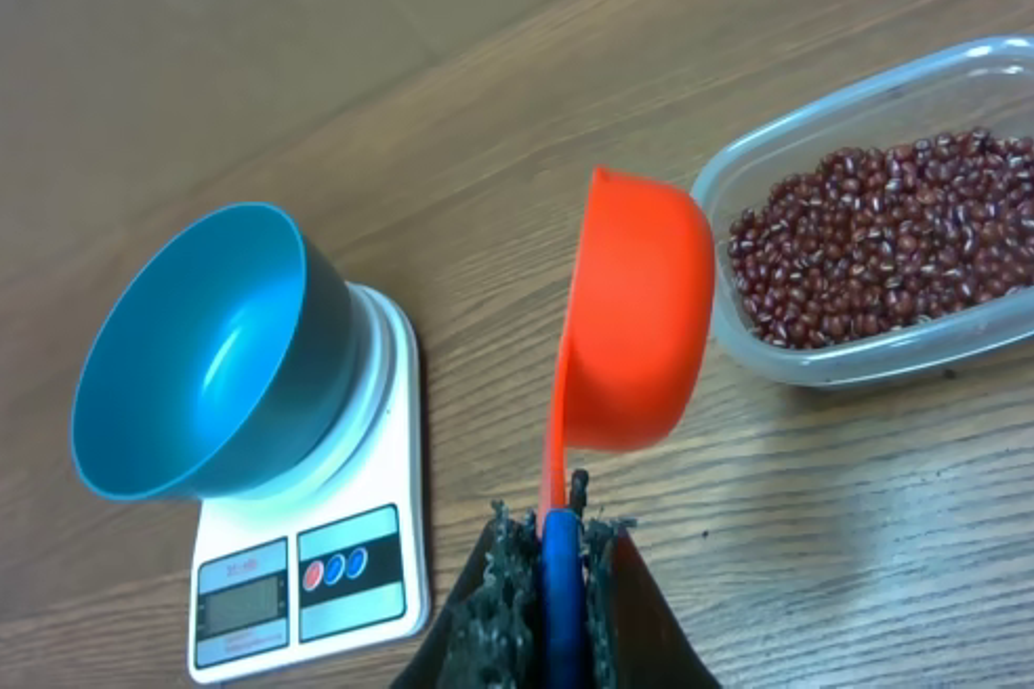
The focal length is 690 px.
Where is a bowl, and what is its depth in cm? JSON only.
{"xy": [221, 353], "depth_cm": 43.5}
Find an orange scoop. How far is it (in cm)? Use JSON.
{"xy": [642, 288], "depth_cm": 12.8}
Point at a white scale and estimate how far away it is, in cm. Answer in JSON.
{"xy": [312, 585], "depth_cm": 35.5}
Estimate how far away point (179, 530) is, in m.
0.45
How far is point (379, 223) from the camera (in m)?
0.50
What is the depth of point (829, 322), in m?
0.27
